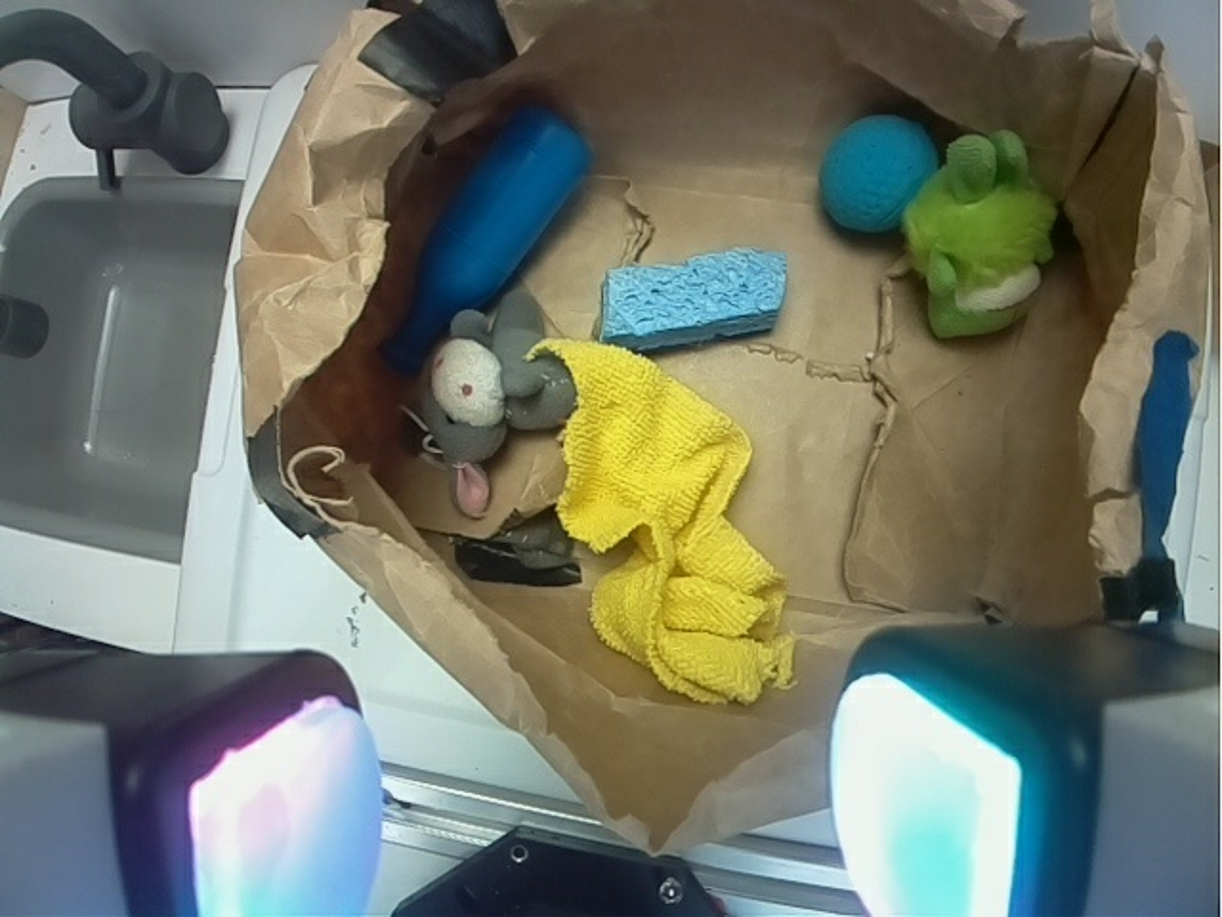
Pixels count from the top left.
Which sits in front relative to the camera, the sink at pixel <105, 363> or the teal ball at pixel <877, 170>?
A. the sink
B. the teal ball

B

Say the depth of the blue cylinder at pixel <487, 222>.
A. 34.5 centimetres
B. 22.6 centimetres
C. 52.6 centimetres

B

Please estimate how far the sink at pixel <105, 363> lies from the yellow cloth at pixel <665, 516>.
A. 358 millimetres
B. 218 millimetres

A

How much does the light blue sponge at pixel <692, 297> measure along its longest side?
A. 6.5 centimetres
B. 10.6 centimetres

A

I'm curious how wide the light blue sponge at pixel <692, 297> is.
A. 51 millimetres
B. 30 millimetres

B

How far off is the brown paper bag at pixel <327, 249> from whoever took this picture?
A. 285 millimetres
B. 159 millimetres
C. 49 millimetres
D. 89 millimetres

B

